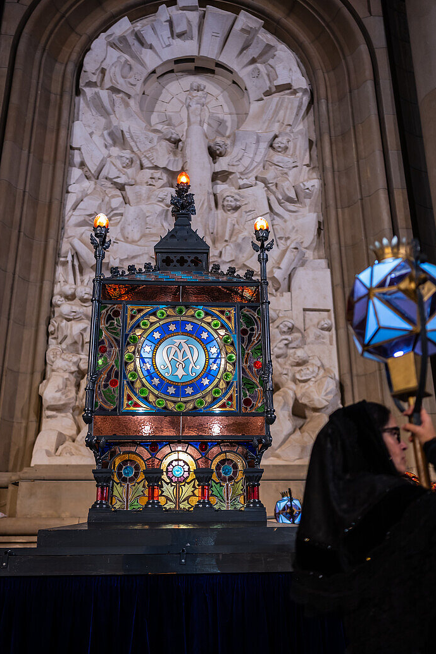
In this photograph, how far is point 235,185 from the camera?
8.13 m

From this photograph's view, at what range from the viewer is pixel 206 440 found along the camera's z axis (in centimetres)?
424

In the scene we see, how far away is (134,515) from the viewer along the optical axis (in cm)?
387

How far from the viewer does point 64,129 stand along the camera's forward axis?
26.7ft

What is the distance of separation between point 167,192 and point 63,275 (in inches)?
69.0

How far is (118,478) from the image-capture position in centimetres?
423

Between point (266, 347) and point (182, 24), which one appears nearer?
point (266, 347)

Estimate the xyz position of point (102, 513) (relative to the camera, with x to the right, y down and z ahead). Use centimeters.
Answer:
(-74, 120, 388)

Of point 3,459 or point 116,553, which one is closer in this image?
point 116,553

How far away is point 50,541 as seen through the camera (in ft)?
11.6

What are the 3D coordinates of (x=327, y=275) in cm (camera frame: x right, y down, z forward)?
(139, -66, 764)

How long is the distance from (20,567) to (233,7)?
8575 millimetres

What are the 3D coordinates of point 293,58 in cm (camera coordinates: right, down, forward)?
(109, -391, 877)

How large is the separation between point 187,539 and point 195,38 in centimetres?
761

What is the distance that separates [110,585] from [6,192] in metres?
5.52

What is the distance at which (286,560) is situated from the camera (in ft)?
10.7

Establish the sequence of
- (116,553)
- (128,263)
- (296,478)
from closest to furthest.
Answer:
(116,553)
(296,478)
(128,263)

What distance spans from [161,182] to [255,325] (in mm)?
4041

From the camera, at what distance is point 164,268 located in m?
4.84

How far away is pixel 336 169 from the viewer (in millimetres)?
8206

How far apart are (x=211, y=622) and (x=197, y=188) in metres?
5.78

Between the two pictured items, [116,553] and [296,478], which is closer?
[116,553]

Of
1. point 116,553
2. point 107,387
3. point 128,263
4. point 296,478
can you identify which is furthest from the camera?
point 128,263
